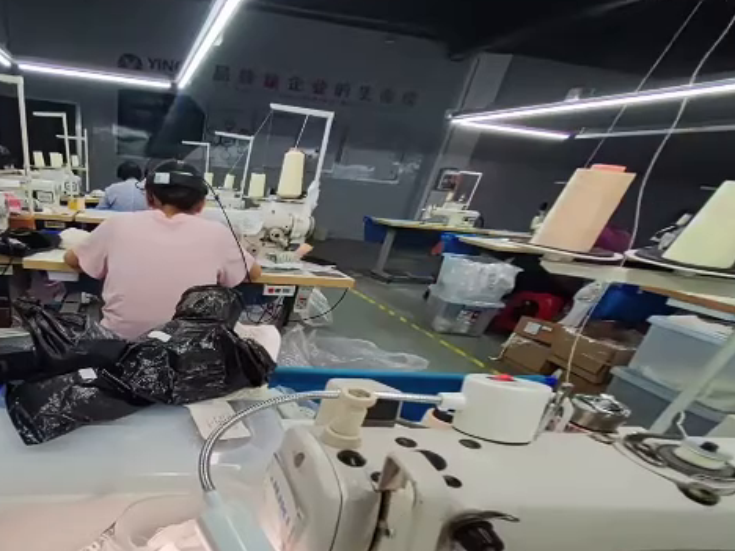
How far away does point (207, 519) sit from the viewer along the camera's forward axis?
0.593 feet

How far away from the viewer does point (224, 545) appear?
173mm

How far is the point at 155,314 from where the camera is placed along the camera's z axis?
45.45 inches

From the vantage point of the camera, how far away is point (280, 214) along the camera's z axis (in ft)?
5.59

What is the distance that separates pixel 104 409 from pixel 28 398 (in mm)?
85

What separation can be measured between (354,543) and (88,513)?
27.7cm

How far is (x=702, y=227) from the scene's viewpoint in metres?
0.65

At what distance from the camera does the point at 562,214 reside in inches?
24.50

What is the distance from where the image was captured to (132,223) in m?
1.12

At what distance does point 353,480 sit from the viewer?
0.19 meters

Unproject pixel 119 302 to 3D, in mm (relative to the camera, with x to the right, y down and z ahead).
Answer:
(-617, 74, 1135)

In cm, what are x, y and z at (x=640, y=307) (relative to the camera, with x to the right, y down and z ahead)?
(130.5, 26.9, 296.1)

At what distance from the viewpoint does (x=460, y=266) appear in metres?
3.50

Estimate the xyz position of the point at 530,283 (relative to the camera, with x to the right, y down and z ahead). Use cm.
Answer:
(101.5, 12.3, 375.7)
